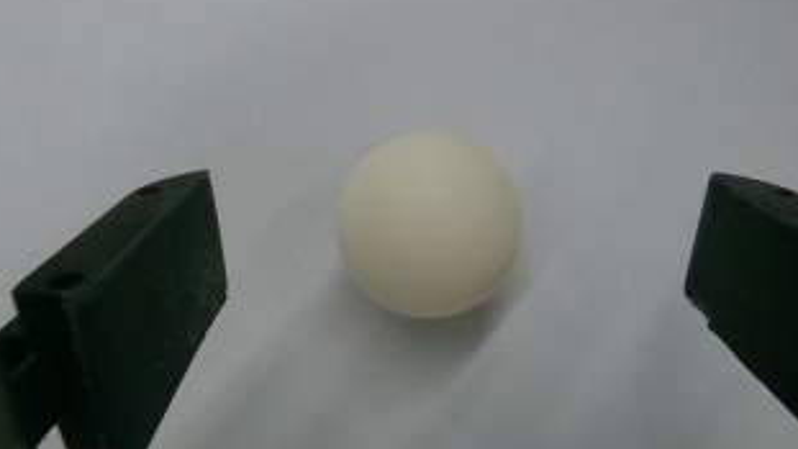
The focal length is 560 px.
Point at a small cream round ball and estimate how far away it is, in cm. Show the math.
Location: (429, 224)
Endpoints: (337, 224), (522, 224)
Apparent size = 522 - 337 = 185 px
Actual size ≈ 3.8 cm
Distance = focal length · actual size / apparent size = 560 · 3.8 / 185 = 11.5 cm
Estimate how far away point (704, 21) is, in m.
0.180
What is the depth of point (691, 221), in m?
0.148
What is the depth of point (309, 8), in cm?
17.2
